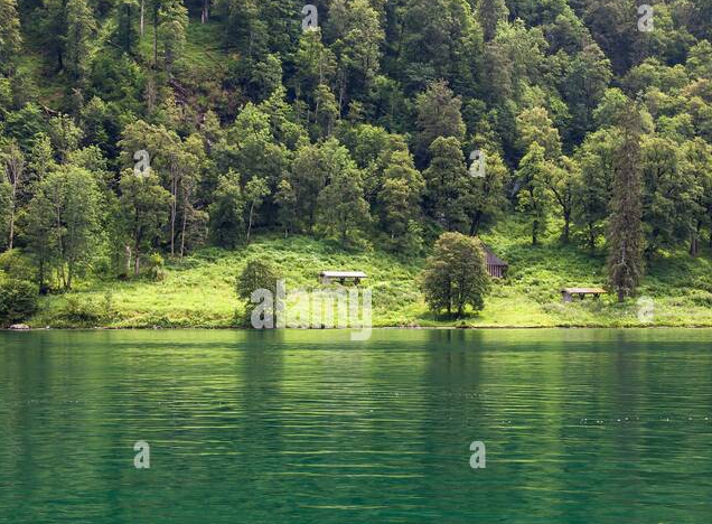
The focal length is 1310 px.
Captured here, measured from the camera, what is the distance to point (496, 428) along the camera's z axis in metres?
56.0

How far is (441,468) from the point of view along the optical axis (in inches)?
1749

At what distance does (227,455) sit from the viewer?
1864 inches

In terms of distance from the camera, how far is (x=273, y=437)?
5293cm

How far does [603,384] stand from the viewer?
78030 millimetres

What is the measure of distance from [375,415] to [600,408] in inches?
442

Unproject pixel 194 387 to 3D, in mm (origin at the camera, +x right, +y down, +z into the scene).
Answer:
(-9373, 7290, 75513)

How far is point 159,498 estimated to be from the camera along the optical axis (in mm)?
38060

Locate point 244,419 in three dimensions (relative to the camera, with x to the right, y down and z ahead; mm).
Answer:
(-5077, 7166, 59393)

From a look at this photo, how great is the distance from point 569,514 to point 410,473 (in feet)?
28.4

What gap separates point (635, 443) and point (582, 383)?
93.9 ft

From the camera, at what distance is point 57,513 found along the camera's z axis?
35687 mm

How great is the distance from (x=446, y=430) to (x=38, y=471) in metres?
18.7

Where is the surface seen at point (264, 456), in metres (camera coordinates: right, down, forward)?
(-3.32, 7.06, 47.32)

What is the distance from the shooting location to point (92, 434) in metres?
52.9

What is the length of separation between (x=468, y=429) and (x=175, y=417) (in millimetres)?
13598

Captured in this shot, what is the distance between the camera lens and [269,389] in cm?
7628

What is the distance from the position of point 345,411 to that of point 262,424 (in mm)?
6951
